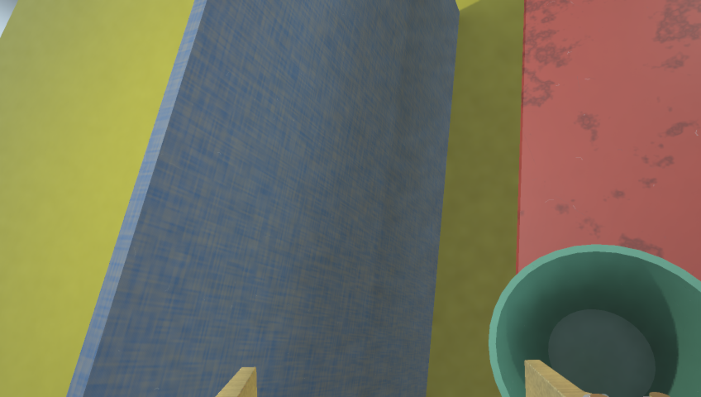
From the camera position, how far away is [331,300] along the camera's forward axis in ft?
1.845

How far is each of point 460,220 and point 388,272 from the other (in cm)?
33.1

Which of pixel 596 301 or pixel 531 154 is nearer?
pixel 596 301

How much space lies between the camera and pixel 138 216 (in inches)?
12.69

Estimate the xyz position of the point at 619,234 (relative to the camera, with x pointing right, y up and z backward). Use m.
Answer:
(0.172, -0.024, -0.258)

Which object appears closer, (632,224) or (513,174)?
(632,224)

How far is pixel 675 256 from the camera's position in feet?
0.791

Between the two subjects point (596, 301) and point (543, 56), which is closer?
point (596, 301)

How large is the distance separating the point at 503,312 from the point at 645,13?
26.5 cm

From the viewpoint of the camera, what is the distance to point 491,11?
3.721 ft

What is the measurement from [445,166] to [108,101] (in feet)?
6.119

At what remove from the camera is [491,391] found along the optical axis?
830 mm

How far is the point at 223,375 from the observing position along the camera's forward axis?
39.4 cm

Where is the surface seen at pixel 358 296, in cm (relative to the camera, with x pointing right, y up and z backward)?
(1.4, -15.2, -63.2)

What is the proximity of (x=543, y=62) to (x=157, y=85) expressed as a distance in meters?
1.945

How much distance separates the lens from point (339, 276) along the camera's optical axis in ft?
1.910

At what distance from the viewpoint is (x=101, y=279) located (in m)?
1.606
